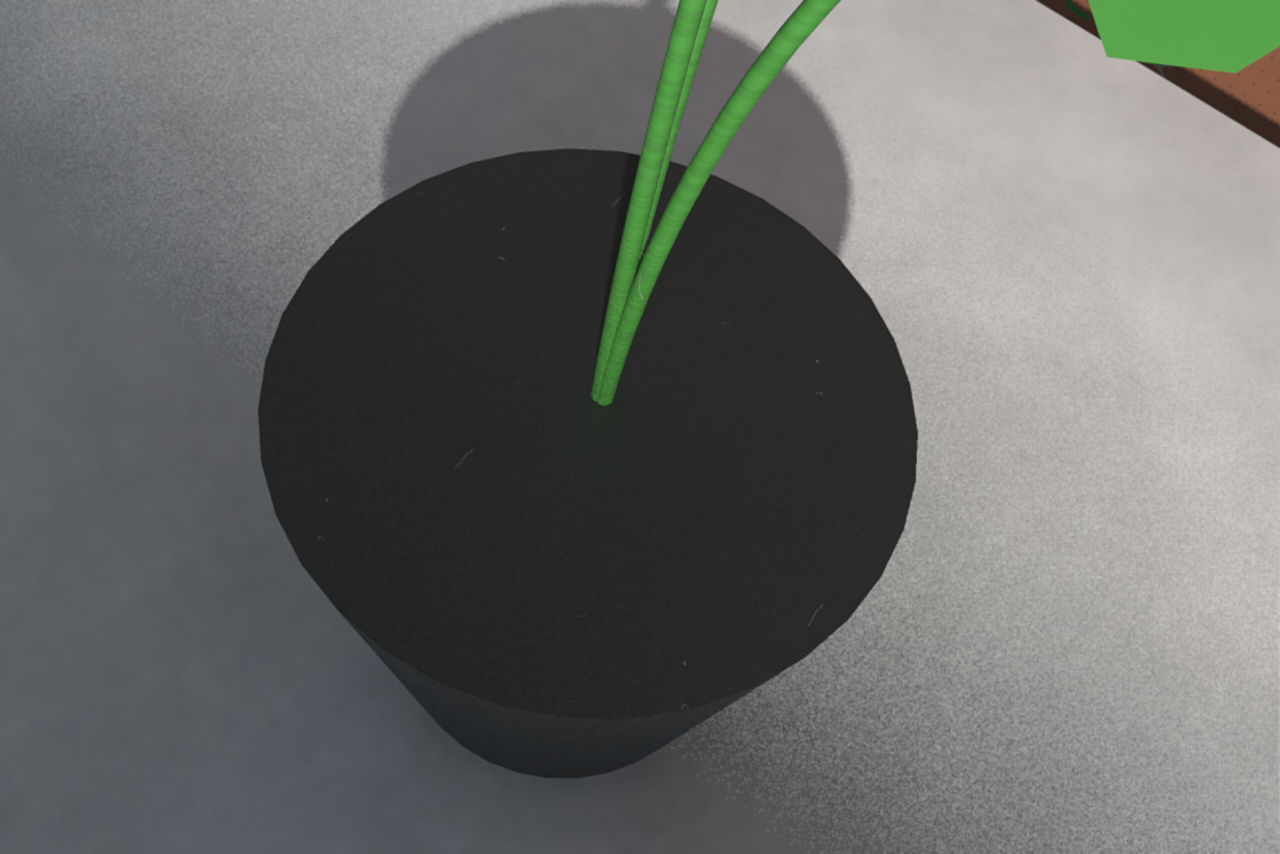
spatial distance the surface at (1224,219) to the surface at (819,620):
33.8 centimeters
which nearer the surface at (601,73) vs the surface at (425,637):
the surface at (425,637)
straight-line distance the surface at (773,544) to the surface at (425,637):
7.4 centimeters
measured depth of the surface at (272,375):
26.7 centimeters
